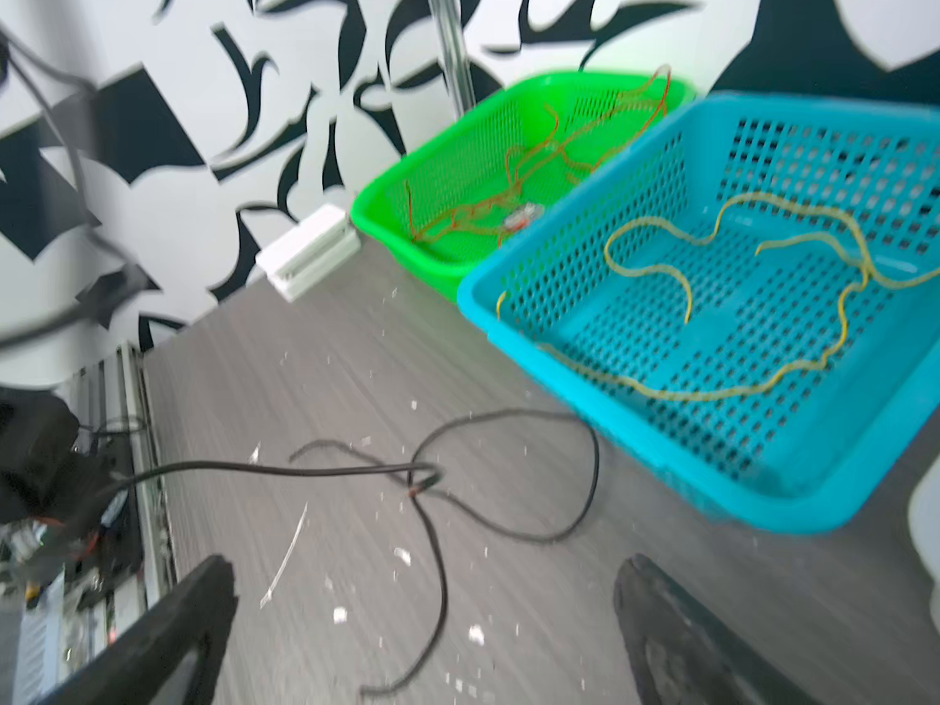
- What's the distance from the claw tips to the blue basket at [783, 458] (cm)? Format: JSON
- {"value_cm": 30.2}
